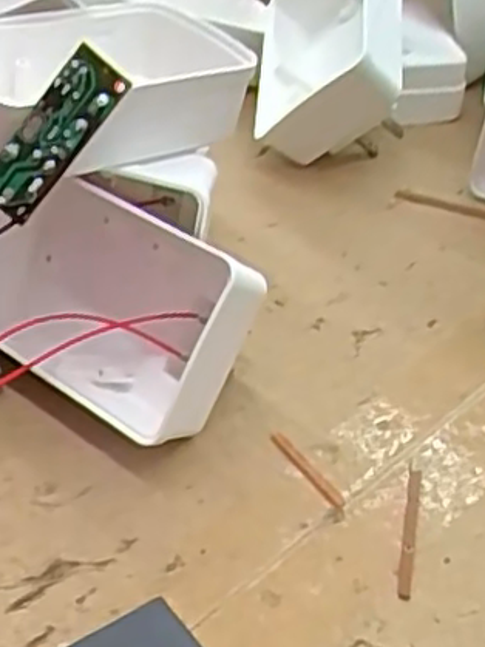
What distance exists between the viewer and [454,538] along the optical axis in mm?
249

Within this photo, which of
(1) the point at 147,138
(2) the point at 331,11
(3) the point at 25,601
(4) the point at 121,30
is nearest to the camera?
(3) the point at 25,601

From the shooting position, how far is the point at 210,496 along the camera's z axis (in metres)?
0.255

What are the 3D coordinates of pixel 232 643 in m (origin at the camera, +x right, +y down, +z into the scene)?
(-0.002, 0.077, 0.220)

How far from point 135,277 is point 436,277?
0.375 feet

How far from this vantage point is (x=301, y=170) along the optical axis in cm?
39.5

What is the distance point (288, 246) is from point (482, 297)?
7.0 cm

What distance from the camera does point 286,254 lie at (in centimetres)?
34.7

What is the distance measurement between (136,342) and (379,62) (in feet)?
0.482

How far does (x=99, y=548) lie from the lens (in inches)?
9.37

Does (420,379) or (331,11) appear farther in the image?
(331,11)

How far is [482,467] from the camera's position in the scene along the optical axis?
27.0 cm

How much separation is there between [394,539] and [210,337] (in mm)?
72

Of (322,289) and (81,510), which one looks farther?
(322,289)

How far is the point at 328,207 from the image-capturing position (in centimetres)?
37.5

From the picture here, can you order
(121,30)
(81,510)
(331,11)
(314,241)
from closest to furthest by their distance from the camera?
(81,510) < (121,30) < (314,241) < (331,11)

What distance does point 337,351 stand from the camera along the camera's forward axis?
306mm

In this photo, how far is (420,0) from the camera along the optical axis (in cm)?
47.4

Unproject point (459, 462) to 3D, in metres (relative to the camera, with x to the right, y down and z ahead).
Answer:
(0.061, 0.040, 0.270)

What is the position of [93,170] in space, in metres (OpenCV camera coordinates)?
(-0.043, -0.043, 0.272)

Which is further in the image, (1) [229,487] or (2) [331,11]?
(2) [331,11]

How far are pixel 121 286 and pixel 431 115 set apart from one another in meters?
0.191

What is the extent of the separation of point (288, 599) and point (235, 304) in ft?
0.254
